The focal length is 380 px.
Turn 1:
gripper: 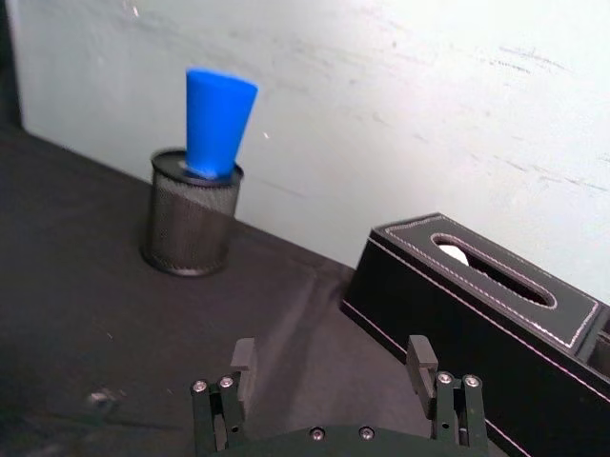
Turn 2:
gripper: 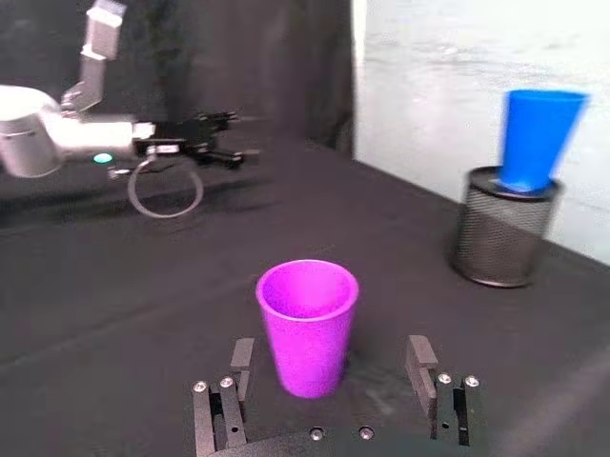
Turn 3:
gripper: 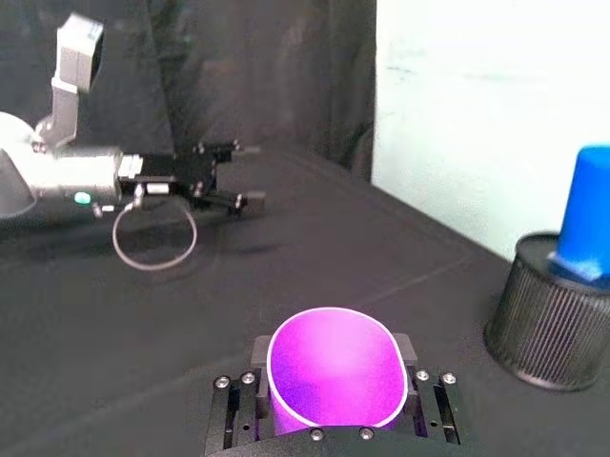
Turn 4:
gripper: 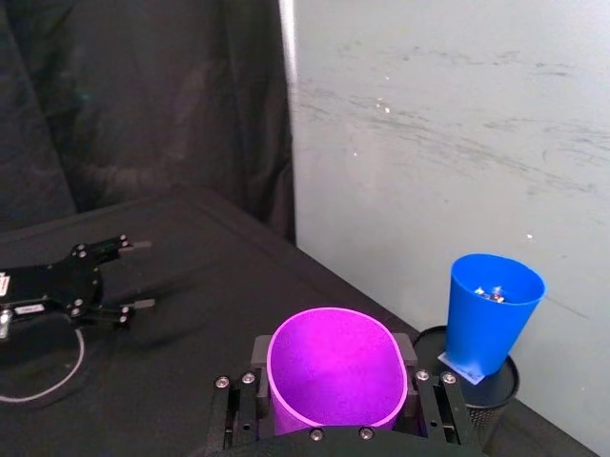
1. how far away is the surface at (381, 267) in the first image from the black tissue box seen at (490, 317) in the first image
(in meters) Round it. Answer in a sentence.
Between the black tissue box seen at (490, 317) in the first image and the surface at (381, 267) in the first image, the distance is 0.10m.
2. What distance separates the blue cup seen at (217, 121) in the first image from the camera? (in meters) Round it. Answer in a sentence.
Seen from the camera, the blue cup seen at (217, 121) in the first image lies at a depth of 0.32m.
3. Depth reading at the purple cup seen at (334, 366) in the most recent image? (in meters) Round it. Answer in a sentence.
The range from the camera to the purple cup seen at (334, 366) in the most recent image is 0.17m.
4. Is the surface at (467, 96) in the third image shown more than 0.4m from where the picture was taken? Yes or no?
yes
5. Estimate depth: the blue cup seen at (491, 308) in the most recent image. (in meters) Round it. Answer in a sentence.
The camera sees the blue cup seen at (491, 308) in the most recent image at a depth of 0.25m.
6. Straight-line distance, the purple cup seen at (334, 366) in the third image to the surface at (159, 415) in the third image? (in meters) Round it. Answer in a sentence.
In the real scene, the purple cup seen at (334, 366) in the third image and the surface at (159, 415) in the third image are separated by 0.18m, point to point.
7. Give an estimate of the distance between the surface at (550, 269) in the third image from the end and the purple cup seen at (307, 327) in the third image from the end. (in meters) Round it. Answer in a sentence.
The direct distance between the surface at (550, 269) in the third image from the end and the purple cup seen at (307, 327) in the third image from the end works out to 0.31m.
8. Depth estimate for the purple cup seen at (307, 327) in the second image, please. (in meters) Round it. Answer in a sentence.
From where the picture was taken, the purple cup seen at (307, 327) in the second image is about 0.21m away.
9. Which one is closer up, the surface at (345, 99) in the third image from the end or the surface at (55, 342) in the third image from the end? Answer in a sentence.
The nearer to the camera, of the surface at (345, 99) in the third image from the end and the surface at (55, 342) in the third image from the end, is the surface at (55, 342) in the third image from the end.
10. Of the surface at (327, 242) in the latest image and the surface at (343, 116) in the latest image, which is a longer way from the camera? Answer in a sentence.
Between the surface at (327, 242) in the latest image and the surface at (343, 116) in the latest image, the more distant from the lens is the surface at (327, 242) in the latest image.
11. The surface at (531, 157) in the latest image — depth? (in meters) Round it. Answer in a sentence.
The depth of the surface at (531, 157) in the latest image is 0.54m.
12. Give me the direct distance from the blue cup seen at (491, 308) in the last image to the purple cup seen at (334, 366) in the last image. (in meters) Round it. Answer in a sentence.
The straight-line distance between the blue cup seen at (491, 308) in the last image and the purple cup seen at (334, 366) in the last image is 0.14m.
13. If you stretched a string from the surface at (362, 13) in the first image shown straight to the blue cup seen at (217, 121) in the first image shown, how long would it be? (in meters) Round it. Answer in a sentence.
The blue cup seen at (217, 121) in the first image shown lies at a distance from the surface at (362, 13) in the first image shown of about 0.39m.
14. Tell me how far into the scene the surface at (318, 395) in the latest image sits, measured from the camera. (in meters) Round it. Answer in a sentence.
The depth of the surface at (318, 395) in the latest image is 0.17m.
